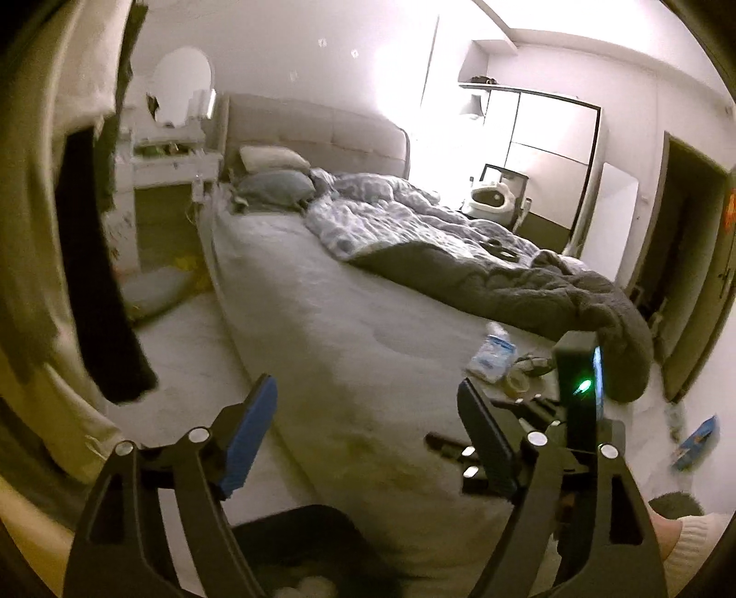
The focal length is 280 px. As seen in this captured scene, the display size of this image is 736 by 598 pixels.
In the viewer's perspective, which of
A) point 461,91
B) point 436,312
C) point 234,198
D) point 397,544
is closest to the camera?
point 397,544

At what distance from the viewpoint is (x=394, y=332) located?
0.49m

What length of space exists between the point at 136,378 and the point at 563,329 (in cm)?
88.2

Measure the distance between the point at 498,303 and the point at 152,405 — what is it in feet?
3.29

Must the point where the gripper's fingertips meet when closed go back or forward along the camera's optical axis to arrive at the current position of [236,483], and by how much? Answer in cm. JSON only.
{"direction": "back", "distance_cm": 6.2}

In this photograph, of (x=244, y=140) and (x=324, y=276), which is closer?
(x=324, y=276)

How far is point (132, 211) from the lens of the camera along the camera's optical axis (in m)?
1.01

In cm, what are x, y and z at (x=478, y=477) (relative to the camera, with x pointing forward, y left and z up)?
(14.8, -7.3, -11.3)

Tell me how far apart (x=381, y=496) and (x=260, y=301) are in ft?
1.67

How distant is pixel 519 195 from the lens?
6.600ft

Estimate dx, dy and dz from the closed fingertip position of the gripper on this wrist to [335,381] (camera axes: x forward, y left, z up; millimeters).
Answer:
(286, 46, -82)

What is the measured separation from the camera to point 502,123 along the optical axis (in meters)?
1.99

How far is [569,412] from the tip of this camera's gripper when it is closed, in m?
0.13

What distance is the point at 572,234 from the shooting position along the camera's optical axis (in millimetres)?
1758

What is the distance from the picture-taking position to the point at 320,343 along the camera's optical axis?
46.8cm

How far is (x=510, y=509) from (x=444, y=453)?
0.14 m

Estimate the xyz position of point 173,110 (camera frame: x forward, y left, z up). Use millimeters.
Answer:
(1057, 1118, 1132)

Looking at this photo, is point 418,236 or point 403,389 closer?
point 403,389

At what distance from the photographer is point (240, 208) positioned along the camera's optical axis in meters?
1.02

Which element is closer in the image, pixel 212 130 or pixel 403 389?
pixel 403 389

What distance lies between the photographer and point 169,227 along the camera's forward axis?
4.250 feet

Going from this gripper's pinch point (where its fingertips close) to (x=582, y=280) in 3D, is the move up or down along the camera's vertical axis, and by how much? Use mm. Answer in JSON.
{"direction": "up", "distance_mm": 102}

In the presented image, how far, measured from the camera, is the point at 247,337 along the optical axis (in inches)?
28.17

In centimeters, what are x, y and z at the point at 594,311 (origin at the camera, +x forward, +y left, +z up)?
(45.0, -47.9, -1.5)

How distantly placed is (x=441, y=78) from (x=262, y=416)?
10.180ft

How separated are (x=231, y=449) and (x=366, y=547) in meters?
0.37

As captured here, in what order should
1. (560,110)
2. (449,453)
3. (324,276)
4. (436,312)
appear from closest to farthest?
(449,453)
(436,312)
(324,276)
(560,110)
